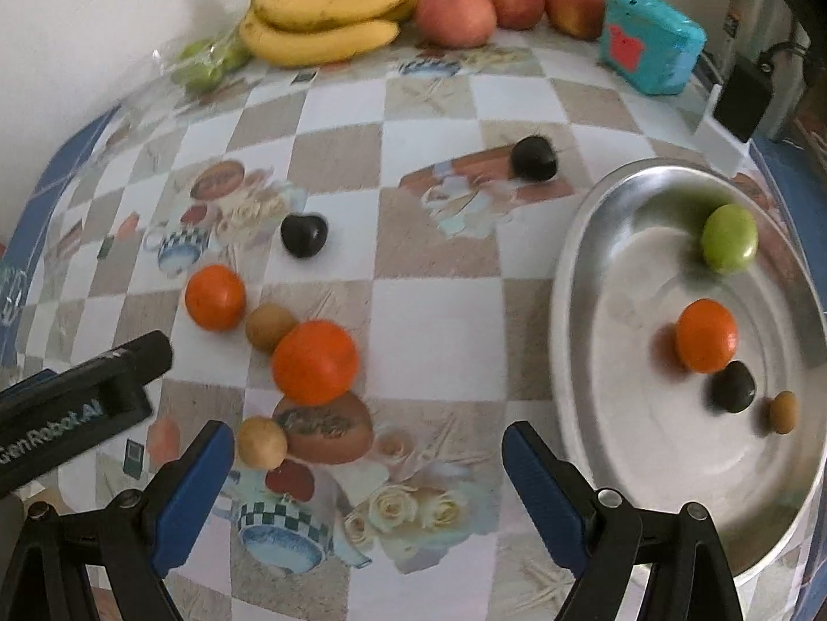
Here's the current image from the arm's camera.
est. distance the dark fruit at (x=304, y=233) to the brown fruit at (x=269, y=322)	5.2 cm
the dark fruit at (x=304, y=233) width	2.6 cm
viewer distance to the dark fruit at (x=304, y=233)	18.3 cm
